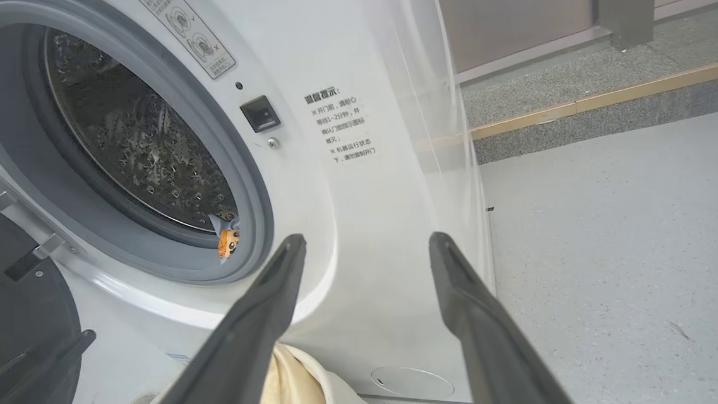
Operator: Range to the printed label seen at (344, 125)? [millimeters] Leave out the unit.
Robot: 187
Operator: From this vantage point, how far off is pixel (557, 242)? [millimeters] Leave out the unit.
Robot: 574
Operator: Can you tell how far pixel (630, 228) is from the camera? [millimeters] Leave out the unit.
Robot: 542
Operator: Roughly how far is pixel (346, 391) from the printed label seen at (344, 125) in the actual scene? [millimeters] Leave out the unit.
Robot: 316
